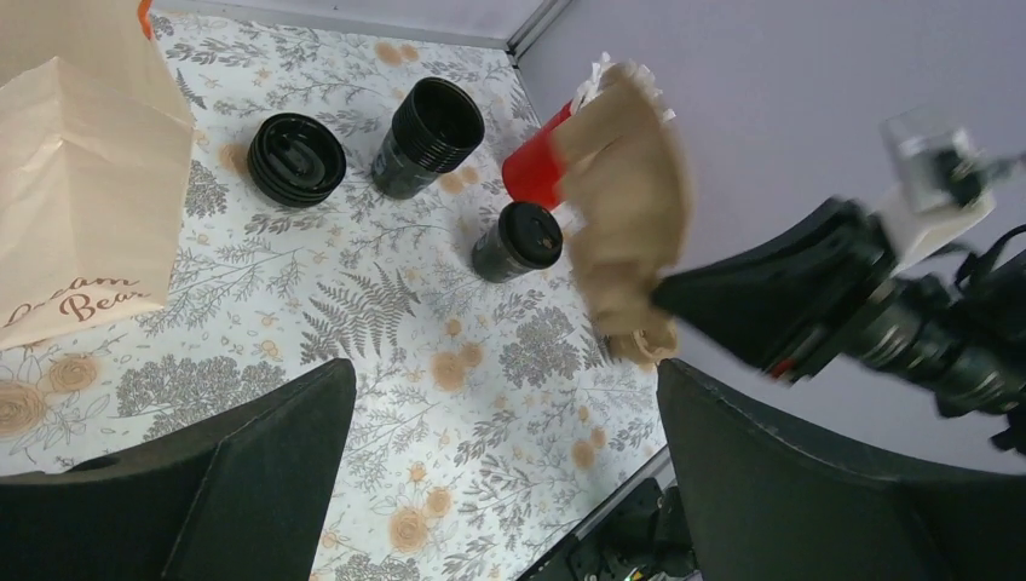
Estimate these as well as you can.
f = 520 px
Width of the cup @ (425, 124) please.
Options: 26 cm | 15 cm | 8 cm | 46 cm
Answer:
8 cm
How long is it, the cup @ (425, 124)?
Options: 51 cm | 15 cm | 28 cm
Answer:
15 cm
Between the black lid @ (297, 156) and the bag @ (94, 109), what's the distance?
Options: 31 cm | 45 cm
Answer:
31 cm
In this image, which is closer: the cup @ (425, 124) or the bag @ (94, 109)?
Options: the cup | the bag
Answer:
the bag
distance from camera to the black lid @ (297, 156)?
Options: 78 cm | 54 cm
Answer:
54 cm
